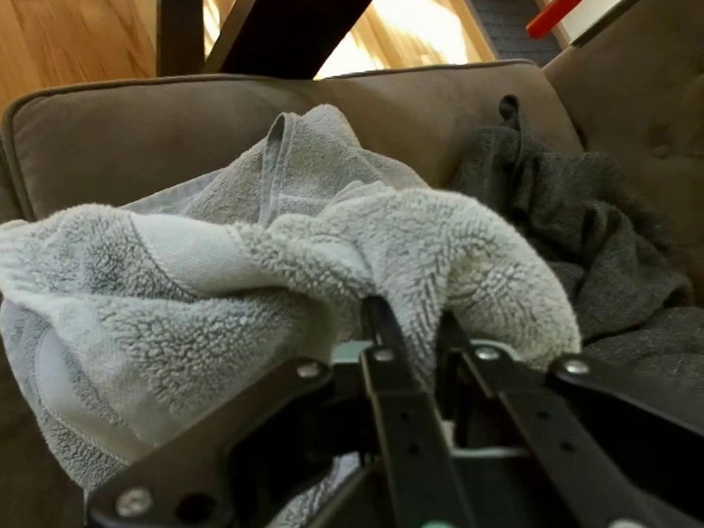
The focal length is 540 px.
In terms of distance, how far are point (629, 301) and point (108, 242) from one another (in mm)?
574

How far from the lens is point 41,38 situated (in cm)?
101.0

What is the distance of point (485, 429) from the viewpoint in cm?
11.4

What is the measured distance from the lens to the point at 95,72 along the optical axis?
1044 mm

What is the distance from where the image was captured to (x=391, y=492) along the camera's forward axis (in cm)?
7.7

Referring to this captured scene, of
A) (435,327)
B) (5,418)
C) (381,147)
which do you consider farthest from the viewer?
(381,147)

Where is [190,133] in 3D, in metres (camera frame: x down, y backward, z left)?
(-0.120, -0.483, 0.148)

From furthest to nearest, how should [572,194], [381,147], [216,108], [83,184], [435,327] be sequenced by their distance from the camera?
[572,194]
[381,147]
[216,108]
[83,184]
[435,327]

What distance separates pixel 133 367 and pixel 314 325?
5.5 centimetres

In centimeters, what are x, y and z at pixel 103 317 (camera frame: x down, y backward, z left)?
(1.5, -15.1, 7.2)

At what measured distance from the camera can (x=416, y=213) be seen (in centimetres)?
15.9

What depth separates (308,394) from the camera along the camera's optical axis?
113mm

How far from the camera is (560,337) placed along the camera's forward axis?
15.3cm

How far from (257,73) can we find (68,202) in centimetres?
25.3

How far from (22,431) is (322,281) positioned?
11.44 inches

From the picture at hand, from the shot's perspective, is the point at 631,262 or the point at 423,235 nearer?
the point at 423,235

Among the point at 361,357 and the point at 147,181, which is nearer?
the point at 361,357

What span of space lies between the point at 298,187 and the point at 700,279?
0.617 meters

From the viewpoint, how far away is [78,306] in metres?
0.152

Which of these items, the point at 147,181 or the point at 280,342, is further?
the point at 147,181

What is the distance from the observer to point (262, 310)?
16.0 cm

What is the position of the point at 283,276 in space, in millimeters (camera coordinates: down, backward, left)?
(4, -156, 20)

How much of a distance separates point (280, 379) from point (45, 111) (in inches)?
16.85
